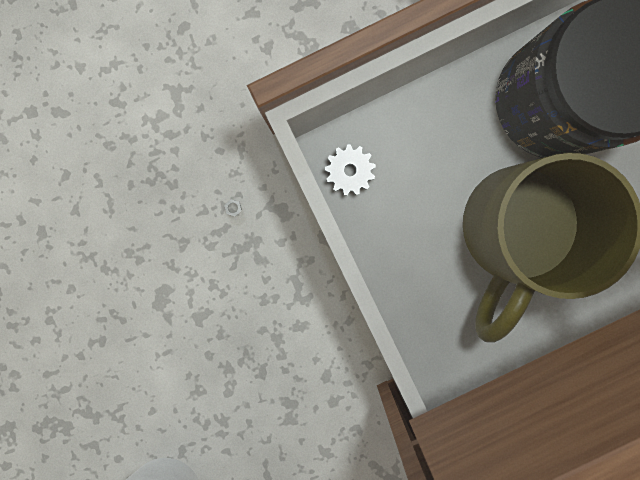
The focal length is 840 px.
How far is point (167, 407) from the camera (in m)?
0.54
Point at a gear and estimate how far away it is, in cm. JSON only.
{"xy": [356, 163], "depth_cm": 50.6}
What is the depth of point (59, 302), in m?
0.53
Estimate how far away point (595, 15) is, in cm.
39.9
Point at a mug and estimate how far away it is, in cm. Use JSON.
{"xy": [549, 233], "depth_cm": 51.9}
